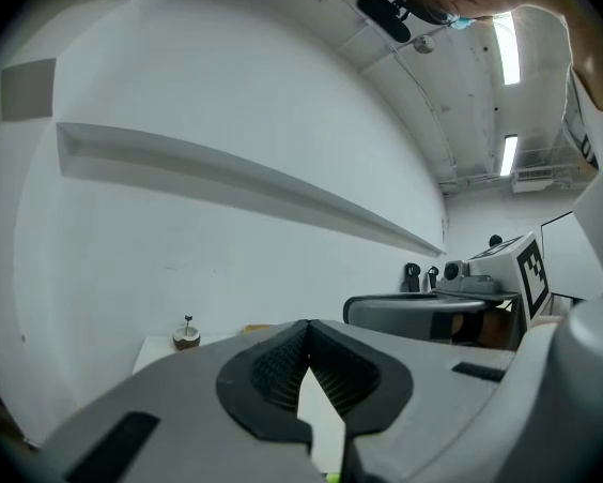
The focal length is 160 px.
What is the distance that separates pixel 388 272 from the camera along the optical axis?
5.030ft

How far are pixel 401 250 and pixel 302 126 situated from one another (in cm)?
172.6

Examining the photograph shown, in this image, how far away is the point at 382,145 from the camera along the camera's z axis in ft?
4.39

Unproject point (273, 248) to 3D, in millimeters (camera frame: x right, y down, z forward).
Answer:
(-146, 38, 820)

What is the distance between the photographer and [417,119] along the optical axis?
1760 millimetres

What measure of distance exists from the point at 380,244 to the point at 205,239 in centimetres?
141.3

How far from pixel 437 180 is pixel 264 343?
15.760 feet

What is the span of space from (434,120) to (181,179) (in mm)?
2988

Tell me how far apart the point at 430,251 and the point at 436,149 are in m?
1.97

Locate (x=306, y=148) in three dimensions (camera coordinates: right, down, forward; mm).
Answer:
(24, -490, 779)

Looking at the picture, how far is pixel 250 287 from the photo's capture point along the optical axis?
0.74m

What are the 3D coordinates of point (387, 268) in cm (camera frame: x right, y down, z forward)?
(88.1, 27.6, 152.2)

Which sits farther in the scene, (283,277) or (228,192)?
(283,277)

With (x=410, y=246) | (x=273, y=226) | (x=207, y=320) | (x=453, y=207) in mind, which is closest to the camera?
(x=207, y=320)

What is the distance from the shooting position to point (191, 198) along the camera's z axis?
60.6 centimetres

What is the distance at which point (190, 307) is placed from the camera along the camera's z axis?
0.58 meters

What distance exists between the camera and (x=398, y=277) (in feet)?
5.51

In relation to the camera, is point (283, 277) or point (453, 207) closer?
point (283, 277)

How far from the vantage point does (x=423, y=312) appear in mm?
93

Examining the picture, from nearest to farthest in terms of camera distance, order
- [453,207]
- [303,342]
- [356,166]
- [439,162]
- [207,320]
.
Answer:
[303,342] → [207,320] → [356,166] → [439,162] → [453,207]

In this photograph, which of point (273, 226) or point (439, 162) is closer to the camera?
point (273, 226)

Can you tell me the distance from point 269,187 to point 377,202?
83.7cm

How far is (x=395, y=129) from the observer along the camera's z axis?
5.396ft
